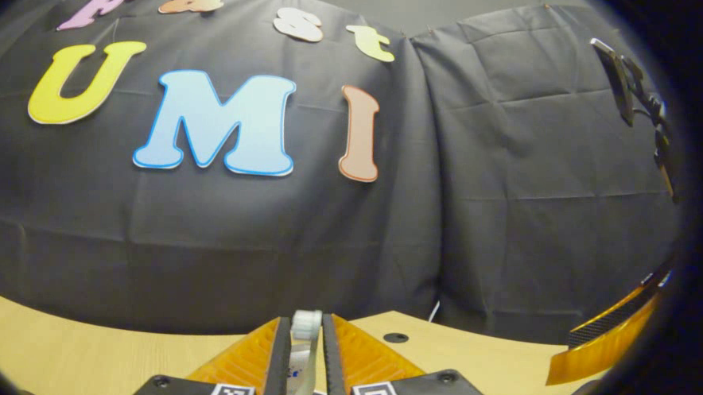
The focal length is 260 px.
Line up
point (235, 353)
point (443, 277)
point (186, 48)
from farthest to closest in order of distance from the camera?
point (443, 277), point (186, 48), point (235, 353)

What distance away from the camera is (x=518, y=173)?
82.0 cm

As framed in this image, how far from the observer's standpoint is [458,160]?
3.293ft

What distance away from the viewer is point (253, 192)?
60.2 cm

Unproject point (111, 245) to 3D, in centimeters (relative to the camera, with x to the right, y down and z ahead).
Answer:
(-52.8, 12.2, 36.9)

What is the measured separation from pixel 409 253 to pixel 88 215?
1.021 m

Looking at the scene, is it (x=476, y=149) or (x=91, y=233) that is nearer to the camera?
(x=91, y=233)

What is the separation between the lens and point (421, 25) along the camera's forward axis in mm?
1198

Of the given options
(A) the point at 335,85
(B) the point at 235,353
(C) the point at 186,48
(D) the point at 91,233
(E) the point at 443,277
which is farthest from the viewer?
(E) the point at 443,277

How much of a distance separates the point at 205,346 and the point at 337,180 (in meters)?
0.607

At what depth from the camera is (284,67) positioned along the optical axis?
0.694 meters

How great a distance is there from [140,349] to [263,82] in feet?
2.631

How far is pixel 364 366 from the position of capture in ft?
0.244

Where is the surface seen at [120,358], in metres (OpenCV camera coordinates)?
(-0.331, 0.286, 0.180)

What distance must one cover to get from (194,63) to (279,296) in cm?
78.6

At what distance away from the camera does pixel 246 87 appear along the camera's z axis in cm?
61.3

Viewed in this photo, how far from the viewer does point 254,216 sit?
0.598 meters

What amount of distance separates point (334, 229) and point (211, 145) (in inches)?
17.18

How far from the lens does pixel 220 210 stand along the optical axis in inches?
21.62

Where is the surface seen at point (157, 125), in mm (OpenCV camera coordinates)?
(-463, -212, 467)

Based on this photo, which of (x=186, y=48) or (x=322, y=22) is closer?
(x=186, y=48)

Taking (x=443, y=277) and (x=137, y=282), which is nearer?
(x=137, y=282)

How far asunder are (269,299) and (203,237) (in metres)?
0.258
